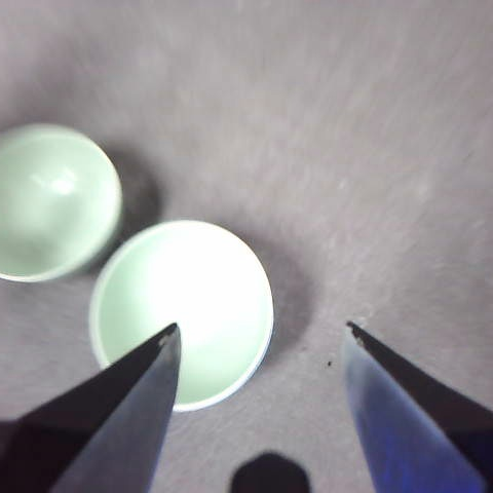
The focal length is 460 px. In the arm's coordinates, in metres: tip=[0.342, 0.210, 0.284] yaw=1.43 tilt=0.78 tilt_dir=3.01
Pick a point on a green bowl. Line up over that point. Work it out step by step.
Green bowl: pixel (187, 272)
Where the gripper would land: (259, 405)
Gap right in the picture ≈ -0.066 m
Gap up in the picture ≈ 0.110 m
Picture right, in the arm's axes = (cos(yaw), sin(yaw)) = (cos(1.43), sin(1.43)) = (0.140, 0.990)
Picture up, in the arm's axes = (-sin(yaw), cos(yaw)) = (-0.990, 0.140)
Move = gap right × picture right + gap up × picture up = -0.066 × (0.140, 0.990) + 0.110 × (-0.990, 0.140) = (-0.118, -0.050) m
Target = tip + move = (0.342, 0.210) + (-0.118, -0.050) = (0.224, 0.160) m
Distance to move = √((-0.118)² + (-0.050)²) = 0.128 m
Lined up already (within 0.02 m)? 0.128 ≥ 0.02, so no
